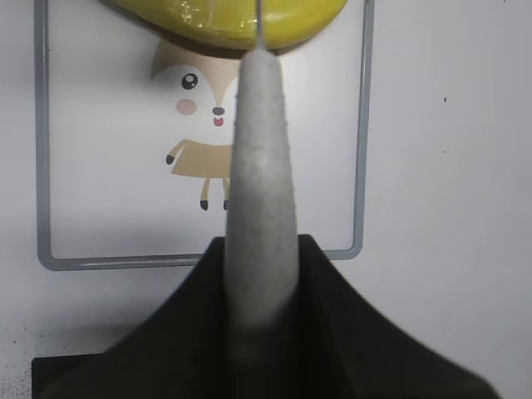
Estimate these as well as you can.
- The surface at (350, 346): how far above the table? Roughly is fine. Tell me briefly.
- Relative to the table, the height of the surface at (350, 346) is 23 cm.
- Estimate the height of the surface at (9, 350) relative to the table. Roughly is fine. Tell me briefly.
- The surface at (9, 350) is 0 cm above the table.
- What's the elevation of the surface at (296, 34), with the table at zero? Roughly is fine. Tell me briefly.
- Relative to the table, the height of the surface at (296, 34) is 3 cm.
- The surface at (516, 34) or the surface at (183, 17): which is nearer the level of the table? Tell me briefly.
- Of the surface at (516, 34) and the surface at (183, 17), the surface at (516, 34) is lower.
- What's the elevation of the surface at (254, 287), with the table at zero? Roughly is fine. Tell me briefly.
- Relative to the table, the height of the surface at (254, 287) is 20 cm.
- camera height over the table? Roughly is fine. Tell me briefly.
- The lens's height over the table is 29 cm.
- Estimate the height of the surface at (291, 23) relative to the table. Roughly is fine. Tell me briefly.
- The surface at (291, 23) is 3 cm above the table.
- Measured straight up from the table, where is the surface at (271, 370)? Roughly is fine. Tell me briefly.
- Measured up from the table, the surface at (271, 370) is at 21 cm.
